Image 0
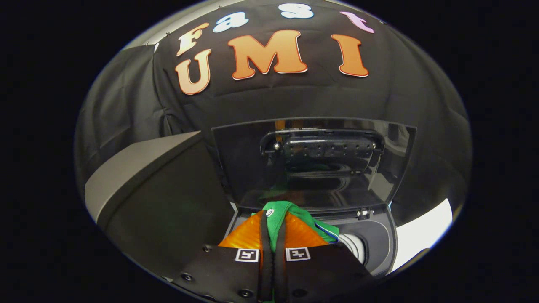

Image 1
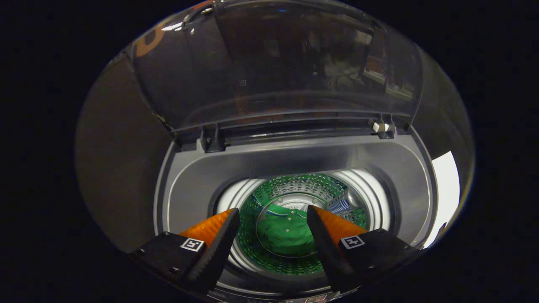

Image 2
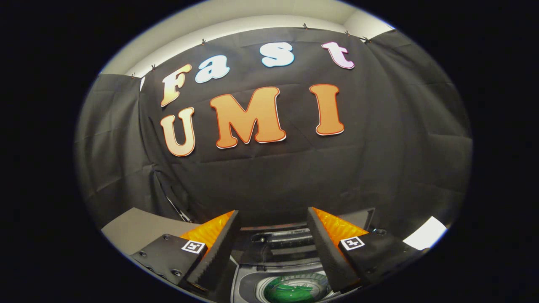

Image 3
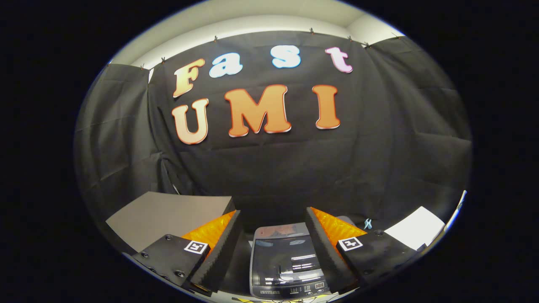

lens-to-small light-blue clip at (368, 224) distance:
88.1cm.
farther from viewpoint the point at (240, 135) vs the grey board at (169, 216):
The point at (240, 135).
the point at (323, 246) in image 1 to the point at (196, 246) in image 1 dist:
8.9cm.
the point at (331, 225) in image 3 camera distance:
10.1cm.
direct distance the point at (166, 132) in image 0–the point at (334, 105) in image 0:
117.5cm.
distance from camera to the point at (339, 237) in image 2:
7.9cm.
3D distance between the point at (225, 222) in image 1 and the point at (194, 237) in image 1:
3.7cm.
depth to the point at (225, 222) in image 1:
11.0cm.
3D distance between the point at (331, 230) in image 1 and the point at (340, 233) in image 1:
1.0cm.
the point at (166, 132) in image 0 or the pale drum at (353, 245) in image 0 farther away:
The point at (166, 132) in image 0.
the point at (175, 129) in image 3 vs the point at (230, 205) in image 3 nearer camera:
The point at (230, 205) in image 3.
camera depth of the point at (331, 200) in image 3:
90.1cm.
